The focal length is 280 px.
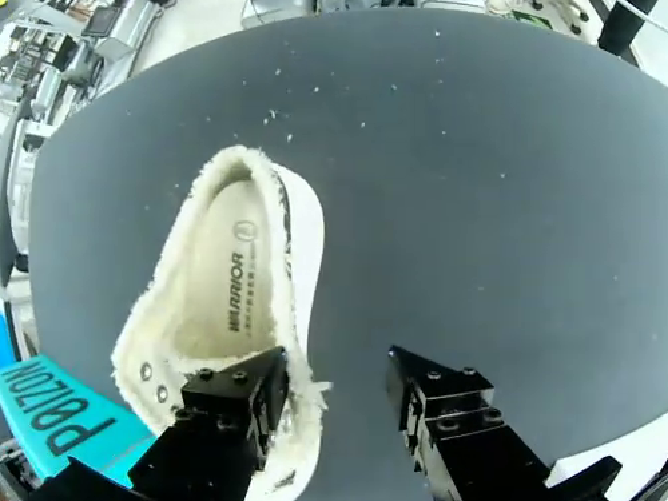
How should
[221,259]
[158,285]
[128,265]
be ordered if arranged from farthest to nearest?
[128,265] → [221,259] → [158,285]

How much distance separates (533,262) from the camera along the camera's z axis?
150 mm

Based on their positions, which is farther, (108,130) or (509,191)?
(108,130)

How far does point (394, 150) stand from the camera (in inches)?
6.52

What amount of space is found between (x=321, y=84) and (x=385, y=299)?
0.497ft

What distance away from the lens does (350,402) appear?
0.579 feet

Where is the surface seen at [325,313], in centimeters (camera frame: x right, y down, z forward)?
(-0.6, 4.0, 17.7)

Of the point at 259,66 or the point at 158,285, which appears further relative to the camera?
the point at 259,66

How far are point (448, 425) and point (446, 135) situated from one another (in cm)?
15.9

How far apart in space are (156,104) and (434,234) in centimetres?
26.7

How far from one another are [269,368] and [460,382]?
0.064 m

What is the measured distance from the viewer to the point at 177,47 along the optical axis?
103.8 centimetres

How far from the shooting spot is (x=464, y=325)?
0.525 ft

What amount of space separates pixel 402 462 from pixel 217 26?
1.655m

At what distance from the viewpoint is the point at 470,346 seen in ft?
0.523

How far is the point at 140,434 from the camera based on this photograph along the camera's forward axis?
0.197 m

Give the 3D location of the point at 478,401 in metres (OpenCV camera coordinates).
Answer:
(0.046, 0.048, 0.072)

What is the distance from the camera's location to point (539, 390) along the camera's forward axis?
0.486 feet

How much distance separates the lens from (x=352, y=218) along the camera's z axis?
172 mm

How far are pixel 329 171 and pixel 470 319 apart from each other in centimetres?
13.0

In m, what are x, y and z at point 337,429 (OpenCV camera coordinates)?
(0.002, 0.132, 0.179)

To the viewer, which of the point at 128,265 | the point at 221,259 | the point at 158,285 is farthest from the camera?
the point at 128,265

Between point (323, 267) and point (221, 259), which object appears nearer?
point (221, 259)
